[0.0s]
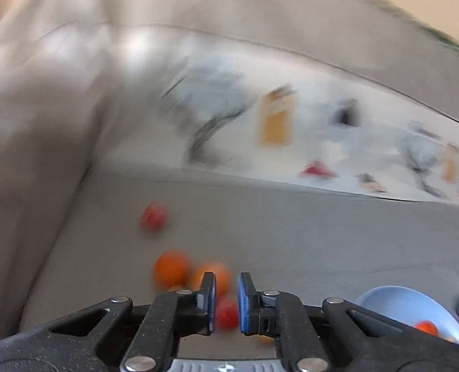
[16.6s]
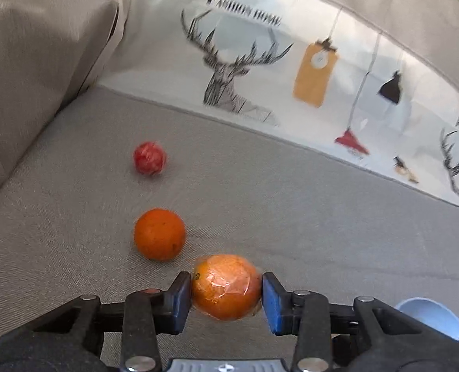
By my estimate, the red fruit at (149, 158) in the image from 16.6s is 10.3 inches from the camera.
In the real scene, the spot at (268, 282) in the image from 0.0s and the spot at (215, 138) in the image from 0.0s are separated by 13.0 inches, point to point.
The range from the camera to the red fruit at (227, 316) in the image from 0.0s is 10.2 inches.
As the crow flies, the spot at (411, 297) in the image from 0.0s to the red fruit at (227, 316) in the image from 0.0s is 9.8 inches.
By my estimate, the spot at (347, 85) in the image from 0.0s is 23.7 inches from the camera.
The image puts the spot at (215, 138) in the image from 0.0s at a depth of 22.7 inches.
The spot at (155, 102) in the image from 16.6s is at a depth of 15.1 inches.
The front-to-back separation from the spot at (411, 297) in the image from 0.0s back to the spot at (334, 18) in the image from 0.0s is 9.3 inches.
